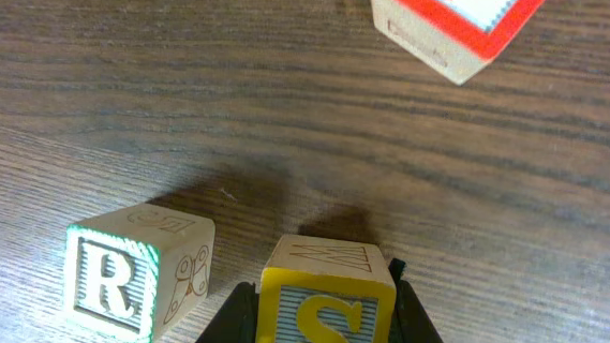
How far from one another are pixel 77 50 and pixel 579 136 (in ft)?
0.538

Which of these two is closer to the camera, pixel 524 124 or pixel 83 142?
pixel 524 124

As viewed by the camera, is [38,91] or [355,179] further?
[38,91]

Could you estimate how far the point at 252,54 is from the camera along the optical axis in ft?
0.366

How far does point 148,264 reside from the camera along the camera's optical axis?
0.089 meters

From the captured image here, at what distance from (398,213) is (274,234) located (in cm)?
4.0

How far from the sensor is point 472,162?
3.90 inches

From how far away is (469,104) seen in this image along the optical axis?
0.321 feet

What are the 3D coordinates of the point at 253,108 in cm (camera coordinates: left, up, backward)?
(1.7, 2.0, -11.3)

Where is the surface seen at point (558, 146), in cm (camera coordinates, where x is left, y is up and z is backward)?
(-6.8, 0.7, -9.4)

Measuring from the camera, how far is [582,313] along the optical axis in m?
0.096

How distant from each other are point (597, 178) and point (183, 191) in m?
0.124

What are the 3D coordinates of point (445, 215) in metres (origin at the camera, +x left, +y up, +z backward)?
(-0.041, -0.013, -0.102)

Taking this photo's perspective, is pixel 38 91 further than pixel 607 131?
Yes

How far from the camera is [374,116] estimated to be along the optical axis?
104 millimetres

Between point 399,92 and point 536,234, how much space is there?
2.18 inches

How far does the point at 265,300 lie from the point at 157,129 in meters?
0.079

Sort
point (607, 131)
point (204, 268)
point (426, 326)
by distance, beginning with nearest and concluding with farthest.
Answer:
point (426, 326) → point (607, 131) → point (204, 268)

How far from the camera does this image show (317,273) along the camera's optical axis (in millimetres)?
72

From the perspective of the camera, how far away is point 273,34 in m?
0.109

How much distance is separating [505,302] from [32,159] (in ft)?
0.576

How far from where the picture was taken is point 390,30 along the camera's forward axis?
9.4 centimetres

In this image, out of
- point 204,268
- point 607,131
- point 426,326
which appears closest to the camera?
point 426,326
